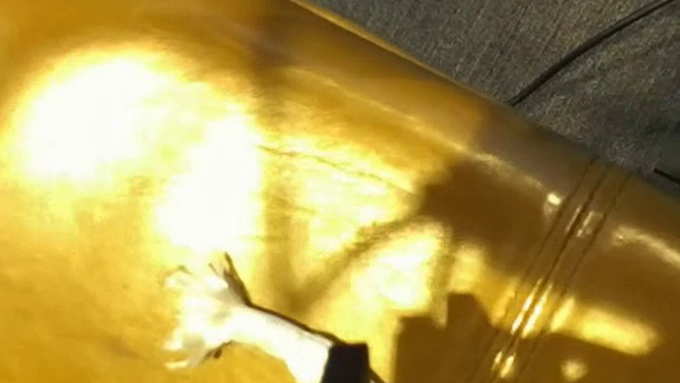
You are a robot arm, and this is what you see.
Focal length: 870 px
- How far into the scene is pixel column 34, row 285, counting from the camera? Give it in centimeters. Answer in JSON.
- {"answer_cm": 29.3}
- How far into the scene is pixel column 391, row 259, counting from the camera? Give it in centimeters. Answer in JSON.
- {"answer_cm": 26.4}
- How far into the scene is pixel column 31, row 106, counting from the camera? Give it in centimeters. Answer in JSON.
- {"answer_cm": 30.1}
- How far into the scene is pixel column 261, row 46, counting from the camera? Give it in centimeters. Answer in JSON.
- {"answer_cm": 28.8}
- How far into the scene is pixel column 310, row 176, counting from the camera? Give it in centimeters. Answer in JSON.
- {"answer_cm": 27.5}
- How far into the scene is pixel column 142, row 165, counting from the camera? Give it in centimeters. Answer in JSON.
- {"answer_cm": 29.0}
